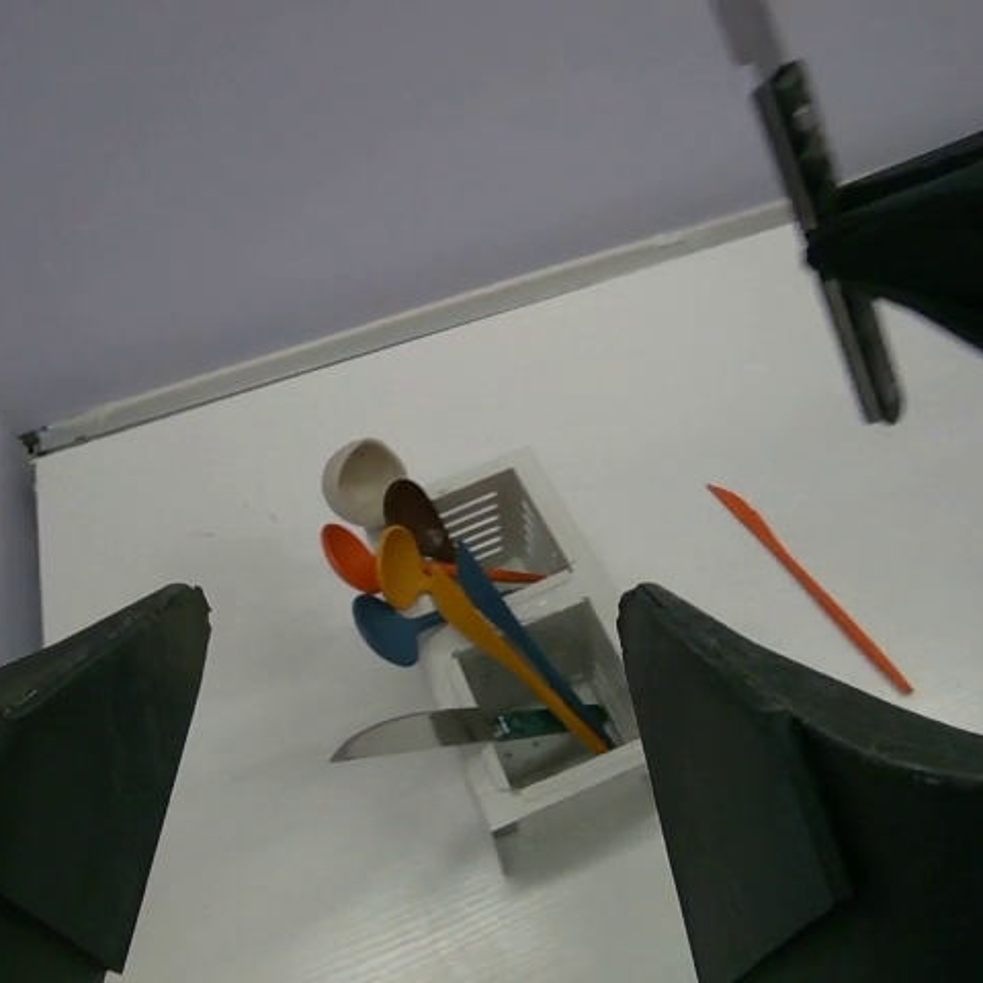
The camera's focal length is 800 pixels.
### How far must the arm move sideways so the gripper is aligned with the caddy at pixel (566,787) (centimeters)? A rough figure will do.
right 6 cm

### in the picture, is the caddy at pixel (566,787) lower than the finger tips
yes

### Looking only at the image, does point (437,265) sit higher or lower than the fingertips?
higher

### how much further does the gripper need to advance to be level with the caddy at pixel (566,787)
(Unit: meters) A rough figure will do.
0.05 m

